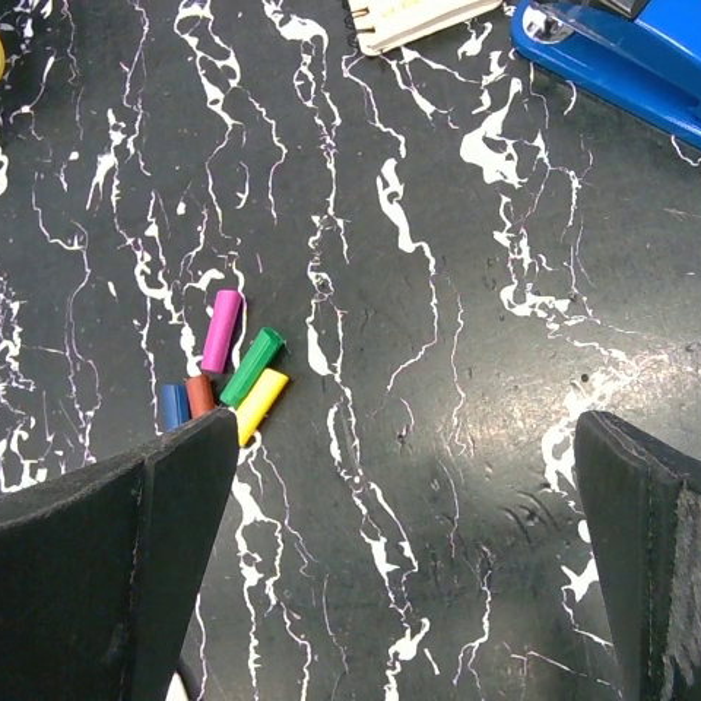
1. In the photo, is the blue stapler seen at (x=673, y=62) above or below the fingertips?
above
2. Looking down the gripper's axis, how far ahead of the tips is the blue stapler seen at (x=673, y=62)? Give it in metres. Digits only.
0.152
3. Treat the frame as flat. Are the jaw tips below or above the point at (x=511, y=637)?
above
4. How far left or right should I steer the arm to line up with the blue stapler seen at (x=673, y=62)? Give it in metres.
0.106 right
